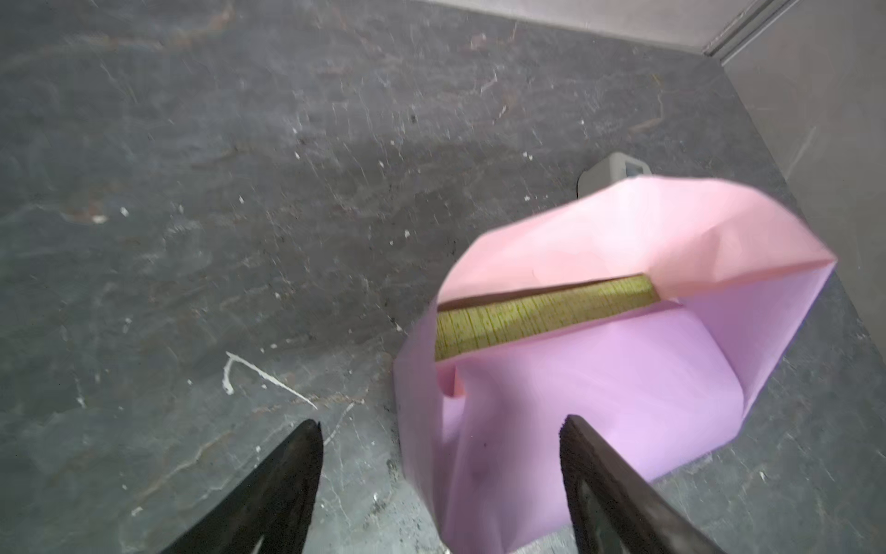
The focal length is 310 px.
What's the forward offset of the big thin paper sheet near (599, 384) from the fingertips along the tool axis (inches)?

0.9 in

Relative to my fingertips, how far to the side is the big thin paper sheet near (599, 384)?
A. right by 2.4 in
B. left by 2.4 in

A.

